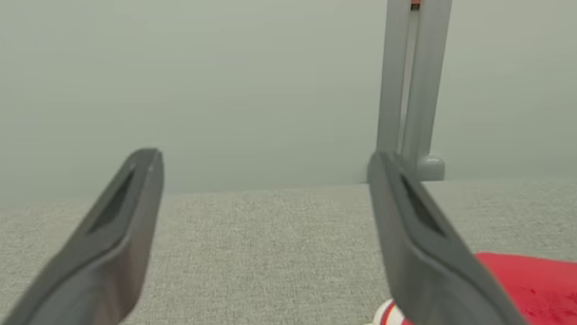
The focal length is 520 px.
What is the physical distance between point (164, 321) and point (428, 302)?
24.1 centimetres

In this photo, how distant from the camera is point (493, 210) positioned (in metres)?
0.40

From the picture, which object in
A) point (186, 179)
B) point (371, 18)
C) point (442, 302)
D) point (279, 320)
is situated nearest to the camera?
point (442, 302)

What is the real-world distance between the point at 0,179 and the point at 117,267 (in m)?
0.75

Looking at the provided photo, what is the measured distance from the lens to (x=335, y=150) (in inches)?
29.57

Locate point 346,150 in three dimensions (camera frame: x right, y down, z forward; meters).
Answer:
(0.084, -0.019, 0.753)

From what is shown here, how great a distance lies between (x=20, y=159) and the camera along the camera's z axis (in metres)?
0.71

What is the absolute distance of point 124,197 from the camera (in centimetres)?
9.0

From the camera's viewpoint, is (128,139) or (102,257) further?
(128,139)

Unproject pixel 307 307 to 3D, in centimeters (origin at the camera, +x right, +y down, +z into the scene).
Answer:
(1.1, 8.3, 30.3)

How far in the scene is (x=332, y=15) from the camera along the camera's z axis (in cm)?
65.8

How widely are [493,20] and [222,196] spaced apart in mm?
452

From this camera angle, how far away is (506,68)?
27.74 inches

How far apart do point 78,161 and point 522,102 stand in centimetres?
63.0

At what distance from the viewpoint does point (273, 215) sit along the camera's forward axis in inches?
15.69

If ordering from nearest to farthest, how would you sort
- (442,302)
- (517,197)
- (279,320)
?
(442,302)
(279,320)
(517,197)

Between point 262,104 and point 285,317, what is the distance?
1.458 ft

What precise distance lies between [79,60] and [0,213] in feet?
0.97

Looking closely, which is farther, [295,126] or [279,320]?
[295,126]

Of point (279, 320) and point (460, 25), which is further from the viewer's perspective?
point (460, 25)

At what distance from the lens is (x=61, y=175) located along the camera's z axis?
0.72 metres

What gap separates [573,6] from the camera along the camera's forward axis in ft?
2.21

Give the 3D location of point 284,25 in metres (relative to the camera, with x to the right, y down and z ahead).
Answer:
(-0.005, -0.178, 0.658)
